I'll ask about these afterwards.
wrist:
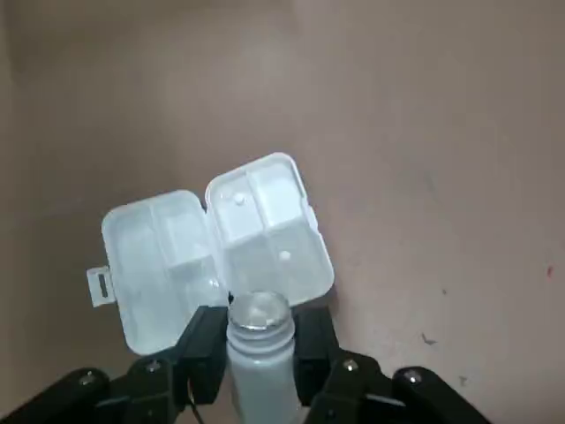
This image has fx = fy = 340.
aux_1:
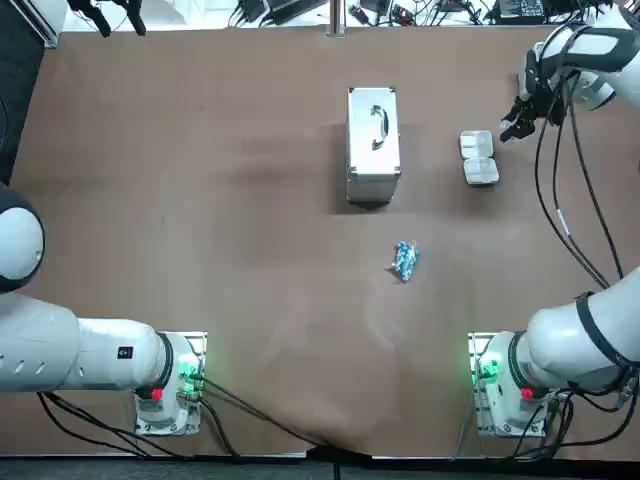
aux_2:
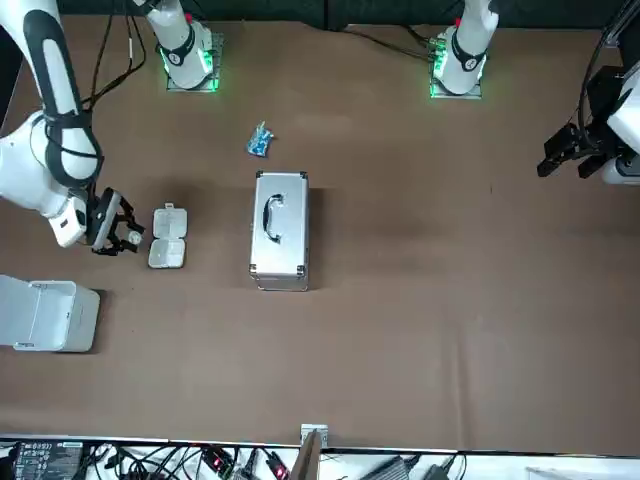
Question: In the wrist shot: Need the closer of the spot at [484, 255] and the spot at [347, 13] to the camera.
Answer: The spot at [484, 255] is nearer.

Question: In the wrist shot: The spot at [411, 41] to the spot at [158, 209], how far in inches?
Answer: Close to 10 inches.

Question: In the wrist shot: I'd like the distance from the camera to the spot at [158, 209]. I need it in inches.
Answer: Looks like 10 inches.

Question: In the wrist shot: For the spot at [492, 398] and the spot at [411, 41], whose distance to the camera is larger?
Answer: The spot at [411, 41] is further.

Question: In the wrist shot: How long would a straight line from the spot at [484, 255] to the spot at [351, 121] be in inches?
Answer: The distance is about 6 inches.

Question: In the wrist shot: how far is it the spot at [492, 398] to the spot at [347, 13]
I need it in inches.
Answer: About 13 inches apart.

